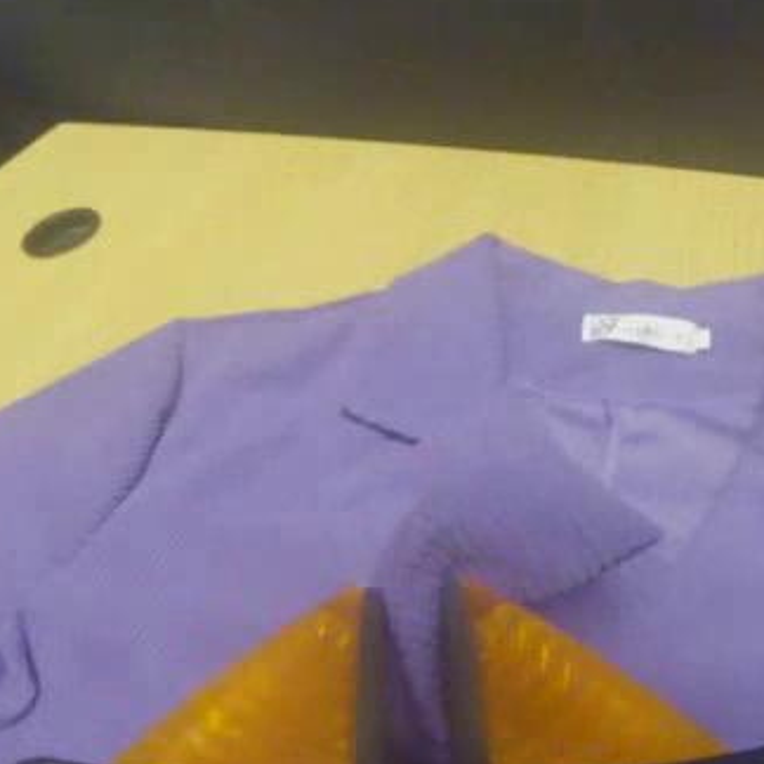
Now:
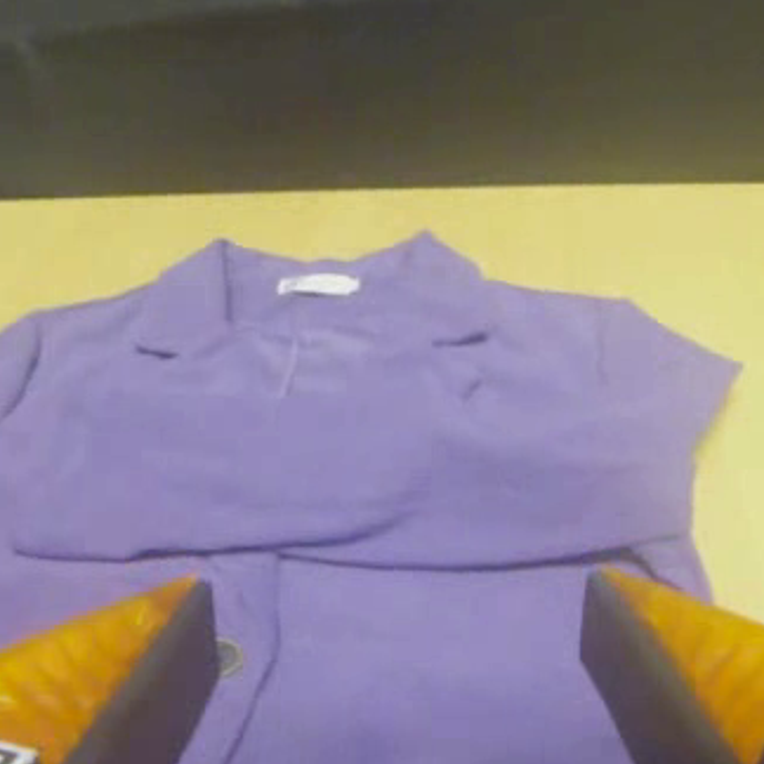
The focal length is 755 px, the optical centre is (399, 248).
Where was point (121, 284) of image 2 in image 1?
[325, 288]
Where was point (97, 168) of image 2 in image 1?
[294, 101]
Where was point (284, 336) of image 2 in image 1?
[590, 415]
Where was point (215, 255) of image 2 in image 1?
[482, 261]
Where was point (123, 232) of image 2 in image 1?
[324, 190]
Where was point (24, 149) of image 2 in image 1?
[194, 68]
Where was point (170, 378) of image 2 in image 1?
[405, 486]
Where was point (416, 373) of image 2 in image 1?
out of view
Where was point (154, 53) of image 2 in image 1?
out of view
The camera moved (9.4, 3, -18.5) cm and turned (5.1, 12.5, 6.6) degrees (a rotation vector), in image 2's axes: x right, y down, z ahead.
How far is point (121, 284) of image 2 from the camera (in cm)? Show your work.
Same point in image 1: (325, 288)
Lens distortion: too large to triangulate
Depth by eye: about 53.6 cm
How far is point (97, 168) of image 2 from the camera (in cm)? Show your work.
Same point in image 1: (294, 101)
Lens distortion: too large to triangulate
Depth by eye: about 66.8 cm
